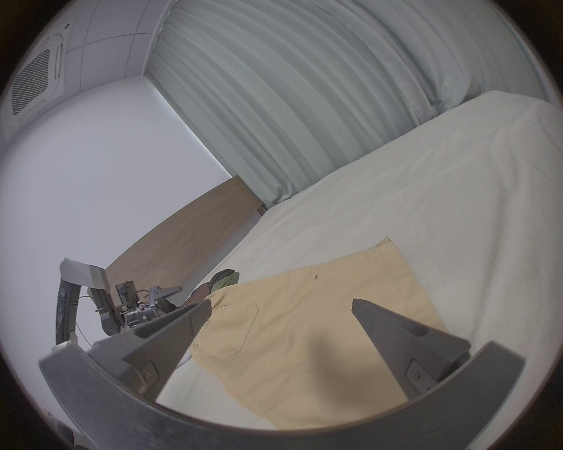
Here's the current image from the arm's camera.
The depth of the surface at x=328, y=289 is 22 cm.
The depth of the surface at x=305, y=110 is 83 cm.
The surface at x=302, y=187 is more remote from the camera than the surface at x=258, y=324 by 97 cm.
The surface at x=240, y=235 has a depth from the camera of 121 cm.
